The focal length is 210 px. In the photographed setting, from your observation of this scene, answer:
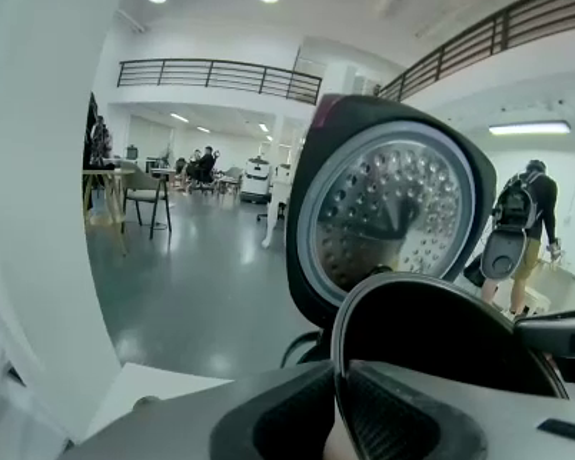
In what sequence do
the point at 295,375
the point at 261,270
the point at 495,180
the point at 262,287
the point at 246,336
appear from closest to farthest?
1. the point at 295,375
2. the point at 495,180
3. the point at 246,336
4. the point at 262,287
5. the point at 261,270

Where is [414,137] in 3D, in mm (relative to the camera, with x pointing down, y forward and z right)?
(-93, 179, 117)

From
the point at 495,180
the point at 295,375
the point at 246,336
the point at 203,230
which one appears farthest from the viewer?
the point at 203,230

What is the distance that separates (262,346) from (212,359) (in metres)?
0.307

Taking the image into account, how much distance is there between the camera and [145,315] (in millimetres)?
1311

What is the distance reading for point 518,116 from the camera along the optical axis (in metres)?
1.714

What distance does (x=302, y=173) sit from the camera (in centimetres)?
17.9

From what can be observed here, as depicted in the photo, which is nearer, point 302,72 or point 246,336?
point 246,336

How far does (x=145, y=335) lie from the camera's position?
3.803 ft

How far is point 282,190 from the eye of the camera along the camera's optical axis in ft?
7.932

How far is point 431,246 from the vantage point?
0.235m

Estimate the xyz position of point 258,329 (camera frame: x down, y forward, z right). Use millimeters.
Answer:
(654, 1361, -215)

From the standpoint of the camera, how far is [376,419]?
0.065 meters

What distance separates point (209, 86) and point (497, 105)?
576.5 cm

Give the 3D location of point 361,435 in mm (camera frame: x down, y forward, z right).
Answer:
(100, 73, 31)

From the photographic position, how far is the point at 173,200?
3.960 meters

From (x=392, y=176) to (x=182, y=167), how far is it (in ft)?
18.693

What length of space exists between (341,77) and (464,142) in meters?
2.398

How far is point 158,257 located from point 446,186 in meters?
2.339

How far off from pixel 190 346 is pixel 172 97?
5.842 meters

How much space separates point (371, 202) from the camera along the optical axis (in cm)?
20.7

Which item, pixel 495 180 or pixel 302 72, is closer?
pixel 495 180
